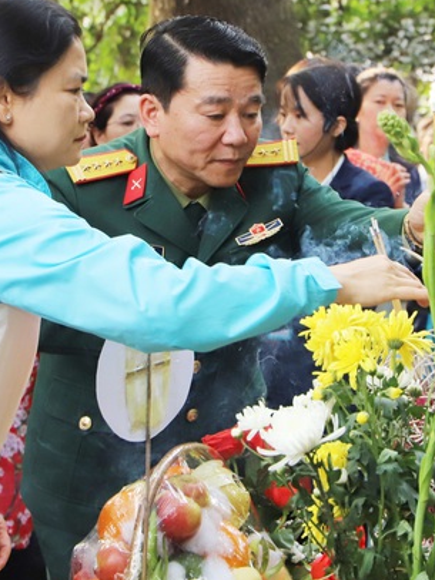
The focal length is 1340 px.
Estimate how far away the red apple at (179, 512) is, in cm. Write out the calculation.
Opposite edges: (178, 489), (178, 543)
Physical span ≈ 7.2 cm
Span in the image = 543 - 489 = 54 px
Distance from the camera = focal length · physical span / span in the image = 1340 · 7.2 / 54 = 178.7 cm
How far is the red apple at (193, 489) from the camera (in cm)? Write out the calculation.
Opposite edges: (172, 477), (209, 503)
Physical span ≈ 6.2 cm
Span in the image = √((209 - 172)² + (503 - 477)²) = 45 px
Distance from the camera = focal length · physical span / span in the image = 1340 · 6.2 / 45 = 184.6 cm
